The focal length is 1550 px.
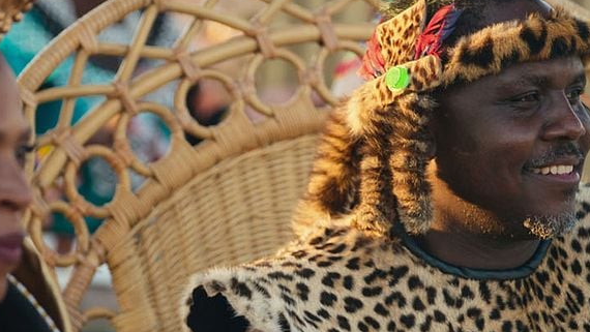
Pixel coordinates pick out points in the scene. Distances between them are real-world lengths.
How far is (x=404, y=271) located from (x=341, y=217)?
0.65 feet

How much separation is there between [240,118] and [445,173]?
560 mm

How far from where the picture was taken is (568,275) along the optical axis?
2.87m

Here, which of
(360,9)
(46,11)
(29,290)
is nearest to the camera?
(29,290)

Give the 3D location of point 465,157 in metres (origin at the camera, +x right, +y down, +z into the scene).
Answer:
(0.30, -0.01, 2.71)

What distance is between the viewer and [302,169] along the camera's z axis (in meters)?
3.24

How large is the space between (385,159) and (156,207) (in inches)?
20.3

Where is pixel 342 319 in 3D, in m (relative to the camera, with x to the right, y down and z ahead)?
(0.08, 0.26, 2.67)

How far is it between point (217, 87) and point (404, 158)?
229 centimetres

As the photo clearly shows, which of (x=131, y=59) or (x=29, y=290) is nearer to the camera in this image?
(x=29, y=290)

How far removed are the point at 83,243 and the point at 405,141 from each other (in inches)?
26.0

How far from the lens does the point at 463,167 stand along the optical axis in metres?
2.72

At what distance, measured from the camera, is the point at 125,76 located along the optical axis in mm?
3051

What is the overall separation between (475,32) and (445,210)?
322mm

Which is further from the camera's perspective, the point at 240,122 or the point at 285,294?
the point at 240,122

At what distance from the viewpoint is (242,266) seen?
106 inches

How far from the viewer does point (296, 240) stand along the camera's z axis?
2.91 metres

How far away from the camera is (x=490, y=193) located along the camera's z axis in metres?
2.71

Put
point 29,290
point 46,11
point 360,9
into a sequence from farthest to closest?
point 360,9
point 46,11
point 29,290

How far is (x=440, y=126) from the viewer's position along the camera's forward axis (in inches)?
108

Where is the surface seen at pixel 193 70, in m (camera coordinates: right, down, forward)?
(-0.20, -0.19, 3.12)

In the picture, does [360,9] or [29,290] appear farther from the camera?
[360,9]

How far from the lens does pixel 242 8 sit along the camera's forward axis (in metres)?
6.82
